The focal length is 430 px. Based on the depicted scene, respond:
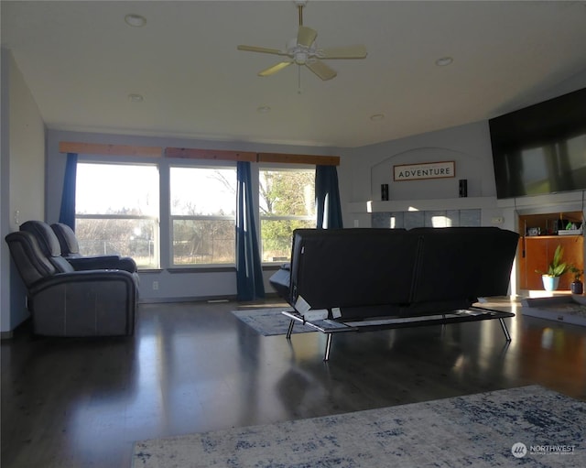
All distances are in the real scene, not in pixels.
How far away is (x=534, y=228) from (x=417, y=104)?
8.21 ft

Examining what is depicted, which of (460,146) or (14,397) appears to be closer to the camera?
(14,397)

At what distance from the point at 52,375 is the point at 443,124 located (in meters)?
5.80

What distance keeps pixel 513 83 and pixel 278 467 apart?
196 inches

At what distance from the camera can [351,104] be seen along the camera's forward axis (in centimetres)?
541

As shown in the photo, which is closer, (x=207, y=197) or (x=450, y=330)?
(x=450, y=330)

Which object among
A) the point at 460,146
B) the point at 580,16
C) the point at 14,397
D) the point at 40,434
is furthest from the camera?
the point at 460,146

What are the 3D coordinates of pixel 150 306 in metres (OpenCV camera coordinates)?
(-1.96, 0.99, 5.91)

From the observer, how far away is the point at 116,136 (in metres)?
6.29

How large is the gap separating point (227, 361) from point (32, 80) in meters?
3.57

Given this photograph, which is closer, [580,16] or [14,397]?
[14,397]

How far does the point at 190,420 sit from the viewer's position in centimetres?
206

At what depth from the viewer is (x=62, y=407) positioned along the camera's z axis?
7.37ft

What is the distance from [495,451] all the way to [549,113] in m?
4.74

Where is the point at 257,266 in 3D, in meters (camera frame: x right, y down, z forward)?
(-0.56, 0.50, 6.78)

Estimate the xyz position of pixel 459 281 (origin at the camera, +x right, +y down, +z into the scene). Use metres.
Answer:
(1.35, 0.39, 3.49)

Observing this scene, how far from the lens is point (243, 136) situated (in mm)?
6688

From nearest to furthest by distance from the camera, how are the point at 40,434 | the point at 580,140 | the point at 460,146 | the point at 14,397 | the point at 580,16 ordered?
the point at 40,434
the point at 14,397
the point at 580,16
the point at 580,140
the point at 460,146

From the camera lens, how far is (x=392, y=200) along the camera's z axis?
280 inches

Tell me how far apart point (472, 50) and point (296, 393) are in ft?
11.5

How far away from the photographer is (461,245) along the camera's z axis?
3.37m

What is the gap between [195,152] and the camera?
657cm

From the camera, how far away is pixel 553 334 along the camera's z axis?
390cm
